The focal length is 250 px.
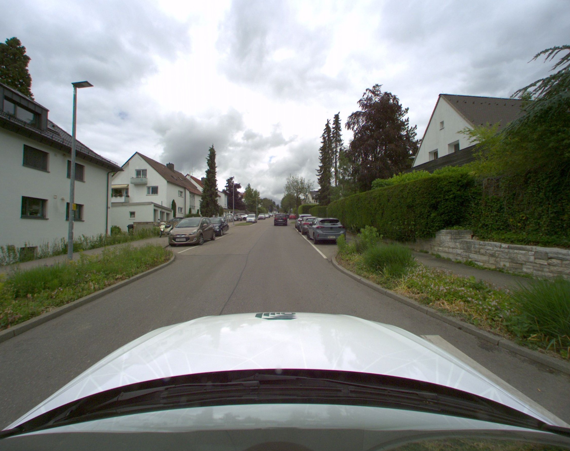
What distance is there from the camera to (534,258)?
618 centimetres

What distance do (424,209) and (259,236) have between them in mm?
10906

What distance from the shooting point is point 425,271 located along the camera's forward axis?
6.07 m

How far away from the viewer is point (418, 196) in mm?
9490

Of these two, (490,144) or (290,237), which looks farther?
(290,237)

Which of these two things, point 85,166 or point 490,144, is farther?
point 85,166

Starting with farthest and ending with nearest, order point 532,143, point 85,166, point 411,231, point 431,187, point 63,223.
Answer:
point 85,166 > point 63,223 > point 411,231 > point 431,187 > point 532,143

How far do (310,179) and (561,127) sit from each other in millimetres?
33889

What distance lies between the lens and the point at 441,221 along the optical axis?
8810 mm

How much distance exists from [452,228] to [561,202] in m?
2.44

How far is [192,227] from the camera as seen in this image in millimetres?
13716

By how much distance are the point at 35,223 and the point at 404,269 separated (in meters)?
18.3

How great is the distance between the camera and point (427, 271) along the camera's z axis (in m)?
6.03

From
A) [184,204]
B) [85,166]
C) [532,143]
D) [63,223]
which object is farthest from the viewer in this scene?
[184,204]

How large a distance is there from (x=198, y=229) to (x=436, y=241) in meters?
11.3

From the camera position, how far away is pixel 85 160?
16.8 meters

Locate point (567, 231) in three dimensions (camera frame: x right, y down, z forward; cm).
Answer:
(682, 14, 638)

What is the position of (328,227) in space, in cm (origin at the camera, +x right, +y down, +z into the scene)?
(228, 9, 1332)

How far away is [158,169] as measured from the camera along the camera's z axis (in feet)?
123

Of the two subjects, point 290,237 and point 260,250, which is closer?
point 260,250

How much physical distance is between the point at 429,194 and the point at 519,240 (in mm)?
2894

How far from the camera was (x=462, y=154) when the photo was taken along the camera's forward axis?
566 inches

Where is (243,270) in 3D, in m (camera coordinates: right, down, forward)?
(-1.25, 1.27, 7.18)
